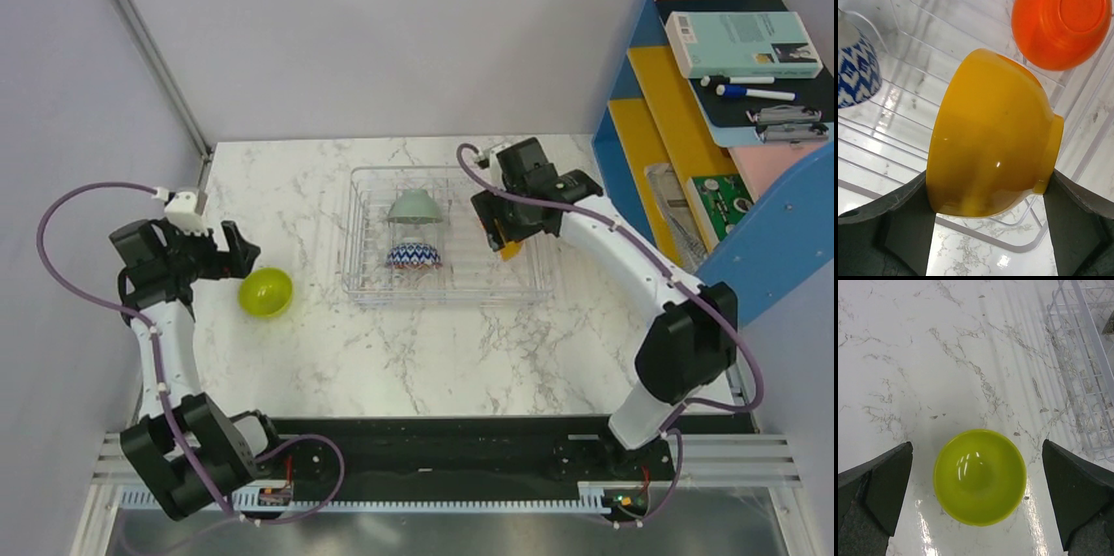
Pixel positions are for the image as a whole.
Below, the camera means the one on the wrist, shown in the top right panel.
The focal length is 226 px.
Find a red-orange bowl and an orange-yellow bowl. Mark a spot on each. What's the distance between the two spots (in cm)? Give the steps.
Red-orange bowl: at (1061, 29), depth: about 21.2 cm
Orange-yellow bowl: at (989, 137), depth: about 10.3 cm
Offset across the image: about 12.3 cm
Depth offset = 21.2 - 10.3 = 10.9 cm
Straight-line distance = sqrt(offset across the image^2 + depth offset^2) = sqrt(12.3^2 + 10.9^2) = 16.4 cm
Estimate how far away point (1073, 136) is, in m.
0.321
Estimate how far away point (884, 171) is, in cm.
31.5
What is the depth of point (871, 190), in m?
0.321
